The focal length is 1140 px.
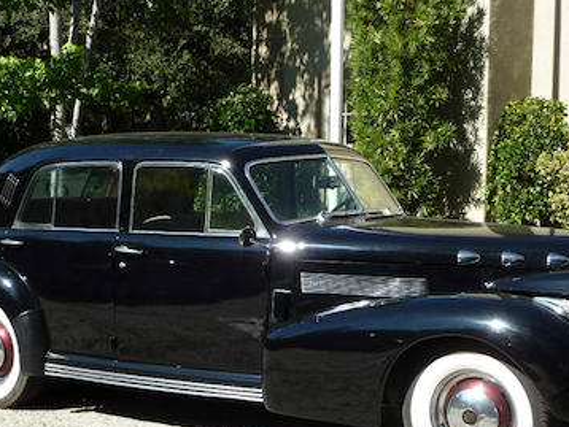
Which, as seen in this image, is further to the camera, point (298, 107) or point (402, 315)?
point (298, 107)

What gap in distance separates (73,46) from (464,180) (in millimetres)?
5263

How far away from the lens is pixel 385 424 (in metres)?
7.52

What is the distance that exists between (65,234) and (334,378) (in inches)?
93.2

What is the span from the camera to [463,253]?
6.31 m

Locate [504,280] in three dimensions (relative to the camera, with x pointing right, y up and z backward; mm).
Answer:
(1206, -365, -6200)

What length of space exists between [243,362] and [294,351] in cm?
60

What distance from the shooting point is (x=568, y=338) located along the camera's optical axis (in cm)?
559

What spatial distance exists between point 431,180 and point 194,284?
789 cm

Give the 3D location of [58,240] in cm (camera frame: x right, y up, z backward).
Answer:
(-150, -18, -761)

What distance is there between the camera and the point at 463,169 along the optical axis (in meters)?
14.7

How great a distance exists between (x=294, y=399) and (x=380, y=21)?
9.33 metres

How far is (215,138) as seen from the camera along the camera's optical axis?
752 cm

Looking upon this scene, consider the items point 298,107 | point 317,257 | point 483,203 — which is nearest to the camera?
point 317,257

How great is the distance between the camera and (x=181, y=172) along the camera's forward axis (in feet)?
23.7

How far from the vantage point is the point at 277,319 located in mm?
6696

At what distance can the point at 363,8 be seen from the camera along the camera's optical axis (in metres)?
15.0

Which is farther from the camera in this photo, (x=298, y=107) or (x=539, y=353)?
(x=298, y=107)

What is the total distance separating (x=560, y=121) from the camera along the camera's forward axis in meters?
13.5

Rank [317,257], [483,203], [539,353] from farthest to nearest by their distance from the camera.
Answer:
[483,203] > [317,257] > [539,353]

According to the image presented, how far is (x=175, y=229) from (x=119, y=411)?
1.57 meters

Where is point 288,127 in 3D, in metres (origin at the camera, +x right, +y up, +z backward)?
(0.07, 1.36, -18.26)

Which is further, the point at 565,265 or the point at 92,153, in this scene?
the point at 92,153
